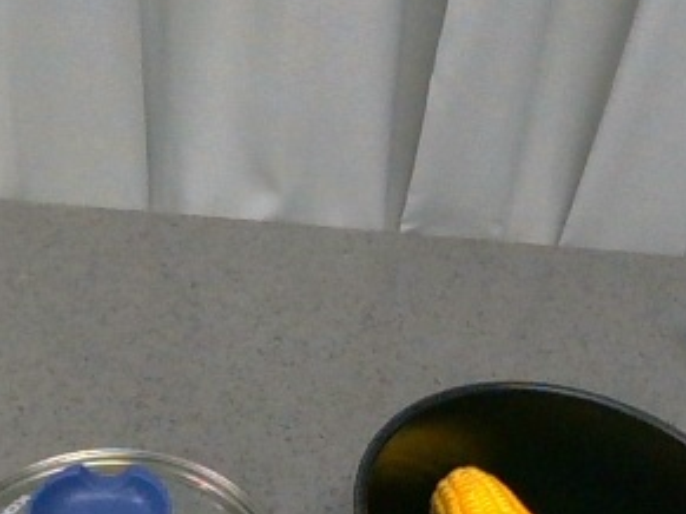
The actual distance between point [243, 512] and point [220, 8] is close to 36.6 cm.
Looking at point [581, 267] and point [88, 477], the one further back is point [581, 267].
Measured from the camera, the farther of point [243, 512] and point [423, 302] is point [423, 302].
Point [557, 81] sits 69.5 cm from the camera.
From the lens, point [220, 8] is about 66.6 cm away.
